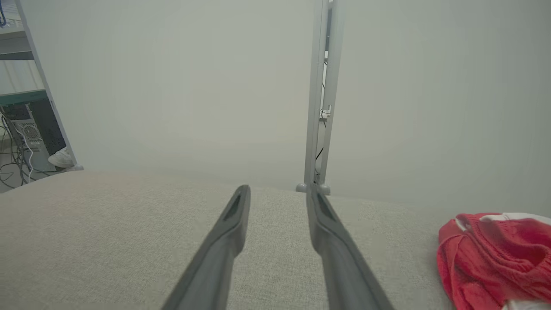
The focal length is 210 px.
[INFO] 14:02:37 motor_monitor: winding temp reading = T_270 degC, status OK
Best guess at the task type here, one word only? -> Manipulation
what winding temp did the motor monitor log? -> The motor monitor logged a winding temp of T_270 degC.
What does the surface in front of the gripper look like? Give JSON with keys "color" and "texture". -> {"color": "light grey-beige", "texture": "finely speckled"}
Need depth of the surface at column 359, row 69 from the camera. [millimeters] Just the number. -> 565
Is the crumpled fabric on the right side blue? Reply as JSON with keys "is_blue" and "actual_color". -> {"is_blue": false, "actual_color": "red with some white"}
